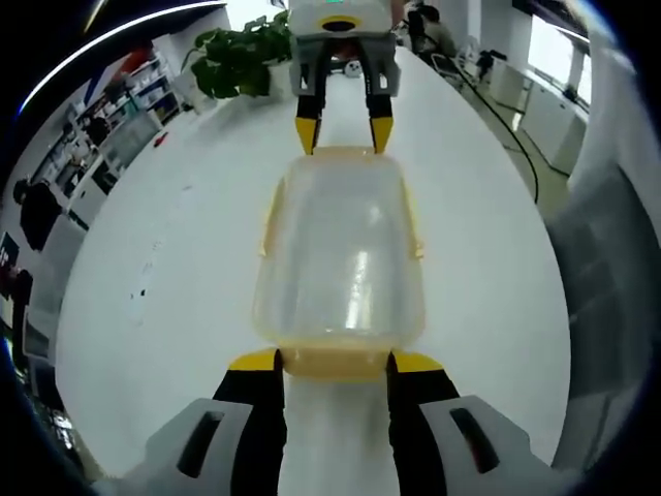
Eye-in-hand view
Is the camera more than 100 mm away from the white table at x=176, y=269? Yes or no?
Yes
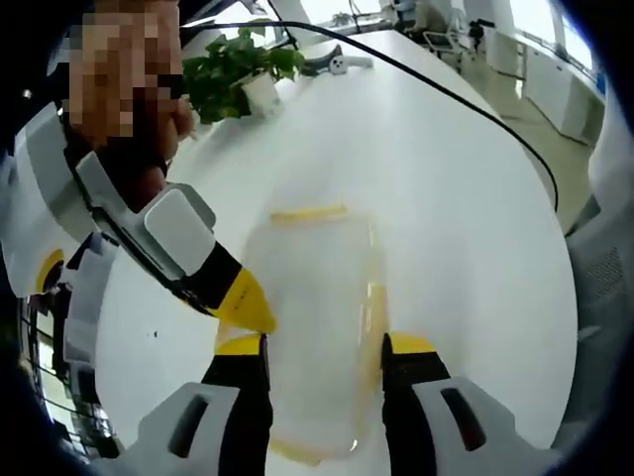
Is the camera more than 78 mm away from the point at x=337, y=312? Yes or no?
Yes
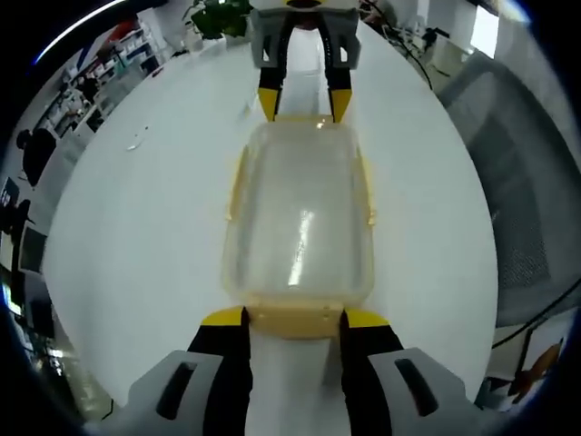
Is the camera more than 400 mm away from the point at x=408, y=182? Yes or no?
No
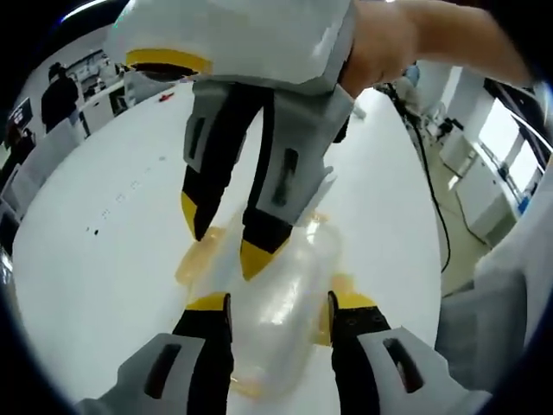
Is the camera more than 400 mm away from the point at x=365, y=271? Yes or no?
No
